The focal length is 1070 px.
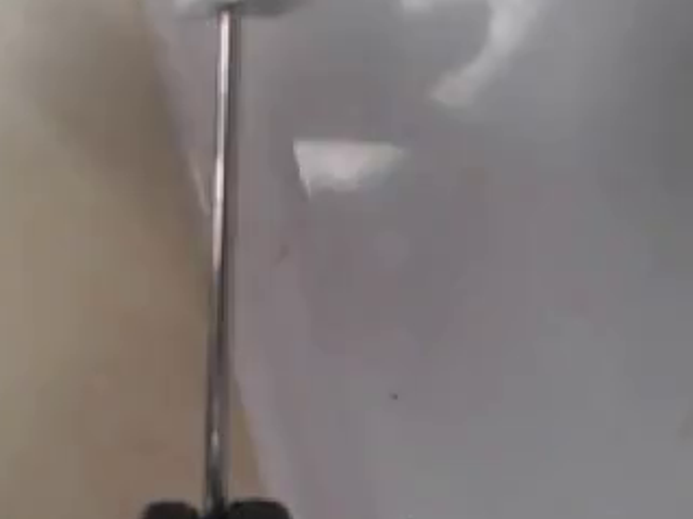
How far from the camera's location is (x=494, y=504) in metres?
0.189

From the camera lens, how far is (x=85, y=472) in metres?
0.230

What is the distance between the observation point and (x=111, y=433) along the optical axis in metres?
0.226

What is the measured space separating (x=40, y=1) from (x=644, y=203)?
0.136 metres

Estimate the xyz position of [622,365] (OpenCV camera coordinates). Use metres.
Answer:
(0.044, 0.017, 0.179)

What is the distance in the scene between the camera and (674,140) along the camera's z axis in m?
0.175

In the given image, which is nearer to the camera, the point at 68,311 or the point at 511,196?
the point at 511,196

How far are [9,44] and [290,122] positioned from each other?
7.6cm

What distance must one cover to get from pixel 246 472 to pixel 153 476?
0.079ft

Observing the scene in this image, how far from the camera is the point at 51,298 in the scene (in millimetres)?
233

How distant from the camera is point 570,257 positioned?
0.598ft

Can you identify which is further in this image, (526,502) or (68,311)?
(68,311)

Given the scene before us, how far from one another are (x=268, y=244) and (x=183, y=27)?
48 millimetres

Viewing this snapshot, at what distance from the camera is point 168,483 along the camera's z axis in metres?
0.220

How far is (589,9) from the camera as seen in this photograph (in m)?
0.181

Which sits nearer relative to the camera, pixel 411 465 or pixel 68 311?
pixel 411 465

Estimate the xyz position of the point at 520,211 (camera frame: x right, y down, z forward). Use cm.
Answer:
(2.9, -0.8, 18.6)

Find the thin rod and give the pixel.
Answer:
(218,211)
